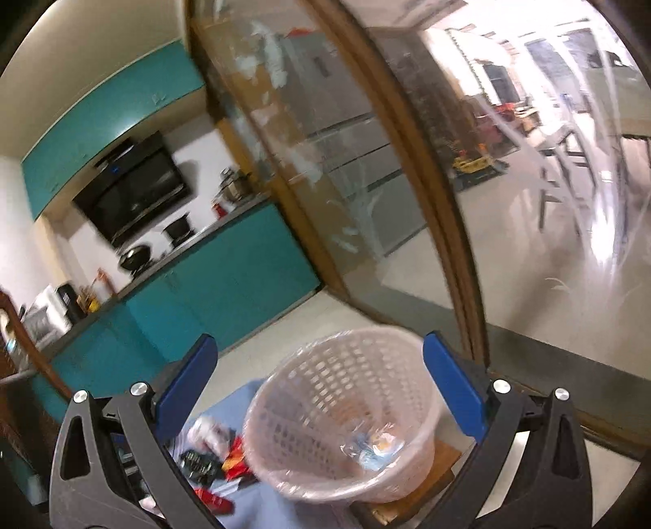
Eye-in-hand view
[request] What's the camera-distance offset of the surface at (x=247, y=98) beyond the surface at (x=461, y=225)? (Unit: millimeters) A rough figure will do.
[reply] 542
[request] Find the real distance, not the image one, between the surface at (x=461, y=225) and the surface at (x=422, y=123). (Unit: millimeters) A rough figure will do.
[reply] 205
[request] How much deeper does the surface at (x=303, y=139) sit in the image than the surface at (x=422, y=123)? (Unit: millimeters) A rough figure will do.
[reply] 418
[request] please estimate depth for the surface at (x=211, y=143)
(Unit: millimeters) A rough figure will do.
[reply] 1846
